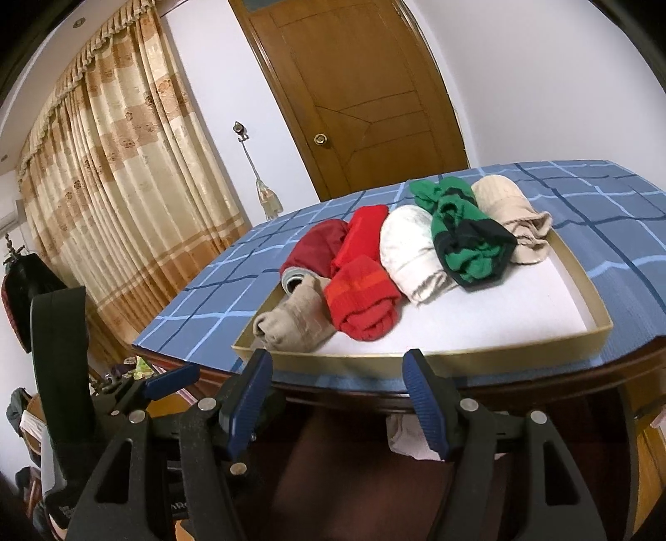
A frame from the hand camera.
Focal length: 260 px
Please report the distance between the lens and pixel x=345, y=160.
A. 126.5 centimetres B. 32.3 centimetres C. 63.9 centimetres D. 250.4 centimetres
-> A.
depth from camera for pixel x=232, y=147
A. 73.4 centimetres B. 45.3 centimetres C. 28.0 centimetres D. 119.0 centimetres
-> D.
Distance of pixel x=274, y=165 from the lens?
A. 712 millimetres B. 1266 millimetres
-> B.
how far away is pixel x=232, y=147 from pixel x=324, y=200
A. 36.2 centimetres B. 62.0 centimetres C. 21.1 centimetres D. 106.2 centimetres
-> B.
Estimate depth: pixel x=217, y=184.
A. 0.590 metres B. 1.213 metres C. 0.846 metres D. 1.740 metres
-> B.
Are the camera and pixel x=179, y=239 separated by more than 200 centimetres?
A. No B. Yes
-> A.
